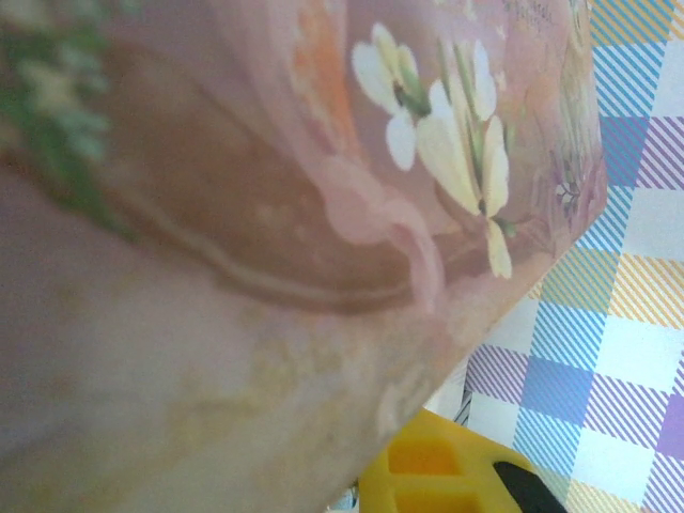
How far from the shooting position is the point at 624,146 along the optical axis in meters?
0.544

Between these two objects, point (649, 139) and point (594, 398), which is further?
point (594, 398)

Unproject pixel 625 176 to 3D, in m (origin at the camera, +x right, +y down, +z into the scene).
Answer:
(0.382, -0.107, 0.548)

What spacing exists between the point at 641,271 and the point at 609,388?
17.2 centimetres

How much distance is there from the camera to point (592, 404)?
60.5 cm

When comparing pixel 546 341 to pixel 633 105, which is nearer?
pixel 633 105

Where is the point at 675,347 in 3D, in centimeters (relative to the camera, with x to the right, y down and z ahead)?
(44.5, 11.8, 54.4)

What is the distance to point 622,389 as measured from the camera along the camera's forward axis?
1.911ft

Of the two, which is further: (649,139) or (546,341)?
(546,341)

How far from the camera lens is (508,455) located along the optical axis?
0.206 feet

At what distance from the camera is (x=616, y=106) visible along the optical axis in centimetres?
54.4

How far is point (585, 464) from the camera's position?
0.621 m

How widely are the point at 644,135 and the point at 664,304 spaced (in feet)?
0.724

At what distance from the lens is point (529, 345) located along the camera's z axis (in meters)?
0.641

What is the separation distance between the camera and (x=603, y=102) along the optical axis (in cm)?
55.0

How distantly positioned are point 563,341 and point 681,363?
0.448 feet

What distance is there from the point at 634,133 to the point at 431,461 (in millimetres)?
626
